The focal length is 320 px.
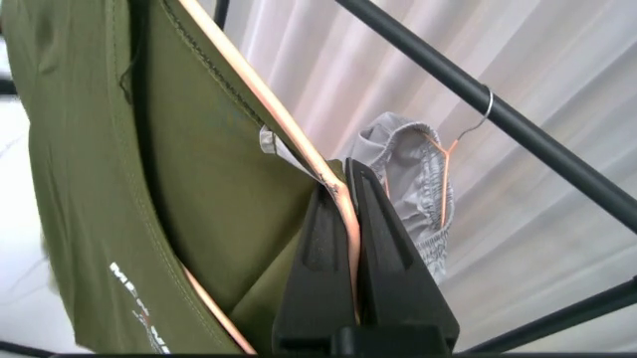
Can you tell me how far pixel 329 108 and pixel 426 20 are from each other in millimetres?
484

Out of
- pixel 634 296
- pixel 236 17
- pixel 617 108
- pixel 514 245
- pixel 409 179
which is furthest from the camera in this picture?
pixel 236 17

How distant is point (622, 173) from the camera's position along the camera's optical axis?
0.73m

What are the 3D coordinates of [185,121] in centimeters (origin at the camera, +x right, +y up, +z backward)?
(-7.6, 3.2, -18.5)

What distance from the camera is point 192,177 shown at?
0.628 ft

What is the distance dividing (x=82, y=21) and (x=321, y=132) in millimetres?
1136

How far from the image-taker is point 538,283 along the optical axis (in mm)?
973

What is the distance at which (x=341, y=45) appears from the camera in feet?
3.64

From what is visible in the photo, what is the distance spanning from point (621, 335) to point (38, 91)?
53.58 inches

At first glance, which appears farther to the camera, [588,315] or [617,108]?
[617,108]

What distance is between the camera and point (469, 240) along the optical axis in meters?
1.07

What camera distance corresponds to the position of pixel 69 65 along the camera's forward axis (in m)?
0.23

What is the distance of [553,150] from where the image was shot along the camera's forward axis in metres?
0.33

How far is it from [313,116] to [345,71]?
25.3 cm

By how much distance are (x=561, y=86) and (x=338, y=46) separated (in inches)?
26.29

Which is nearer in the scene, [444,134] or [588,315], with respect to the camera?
[588,315]

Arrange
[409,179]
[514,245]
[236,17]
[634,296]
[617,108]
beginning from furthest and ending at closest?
[236,17], [514,245], [617,108], [409,179], [634,296]

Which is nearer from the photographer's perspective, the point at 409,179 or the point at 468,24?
the point at 409,179

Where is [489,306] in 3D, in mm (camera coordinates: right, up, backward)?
(599, -453, -1104)

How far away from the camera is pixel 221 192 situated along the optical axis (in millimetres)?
181

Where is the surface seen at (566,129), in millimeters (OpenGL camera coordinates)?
(596, 112, -756)

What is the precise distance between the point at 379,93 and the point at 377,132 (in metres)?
0.55

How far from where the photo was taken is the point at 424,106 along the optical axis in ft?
3.34
